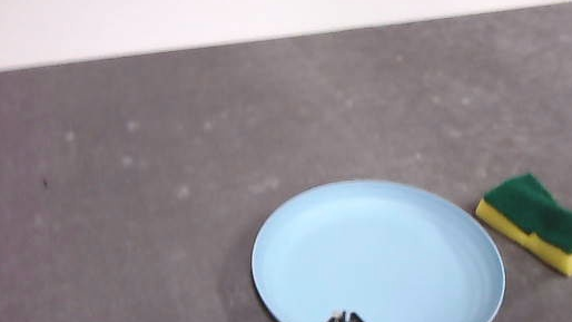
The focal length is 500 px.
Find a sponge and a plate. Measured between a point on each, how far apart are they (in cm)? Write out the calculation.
Sponge: pixel (568, 238), depth: about 43.4 cm
Plate: pixel (387, 252), depth: about 44.1 cm
Difference in the image plane: about 15.4 cm
Depth difference = 44.1 - 43.4 = 0.7 cm
Straight-line distance = sqrt(difference in the image plane^2 + depth difference^2) = sqrt(15.4^2 + 0.7^2) = 15.4 cm
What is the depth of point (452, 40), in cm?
84.2
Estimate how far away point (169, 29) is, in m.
0.726
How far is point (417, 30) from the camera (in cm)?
86.9
